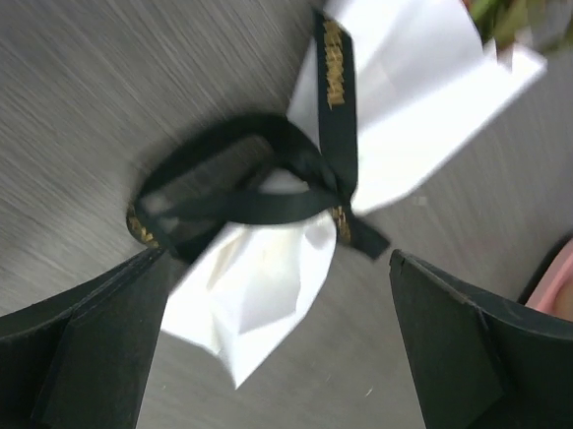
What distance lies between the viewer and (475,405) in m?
0.084

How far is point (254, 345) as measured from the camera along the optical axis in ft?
0.860

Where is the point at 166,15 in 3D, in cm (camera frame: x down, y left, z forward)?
(-12.3, 7.4, 23.5)

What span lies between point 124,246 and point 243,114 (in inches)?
4.89

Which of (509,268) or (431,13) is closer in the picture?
(431,13)

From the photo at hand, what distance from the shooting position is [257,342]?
0.262 metres

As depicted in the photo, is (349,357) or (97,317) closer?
(97,317)

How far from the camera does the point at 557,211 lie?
1.827 ft

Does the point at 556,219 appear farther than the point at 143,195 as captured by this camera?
Yes

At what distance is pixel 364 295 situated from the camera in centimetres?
40.1

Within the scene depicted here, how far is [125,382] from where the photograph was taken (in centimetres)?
10.7

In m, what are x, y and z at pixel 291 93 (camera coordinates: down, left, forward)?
(-0.091, -0.004, 0.292)

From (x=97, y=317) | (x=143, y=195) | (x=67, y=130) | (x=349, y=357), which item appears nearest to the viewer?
(x=97, y=317)

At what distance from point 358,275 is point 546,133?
320mm

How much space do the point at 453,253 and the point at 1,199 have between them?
0.438 metres

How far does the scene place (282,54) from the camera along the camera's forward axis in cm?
27.9

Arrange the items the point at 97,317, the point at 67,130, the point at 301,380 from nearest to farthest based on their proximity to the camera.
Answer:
the point at 97,317, the point at 67,130, the point at 301,380

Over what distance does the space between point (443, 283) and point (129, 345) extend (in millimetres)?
90

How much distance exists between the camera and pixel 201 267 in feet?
0.793

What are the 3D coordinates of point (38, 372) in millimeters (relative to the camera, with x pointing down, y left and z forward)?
(29, 45, 70)

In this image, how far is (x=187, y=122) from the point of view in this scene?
26.1cm

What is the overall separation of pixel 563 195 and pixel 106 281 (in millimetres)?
636

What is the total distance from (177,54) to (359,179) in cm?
14.5
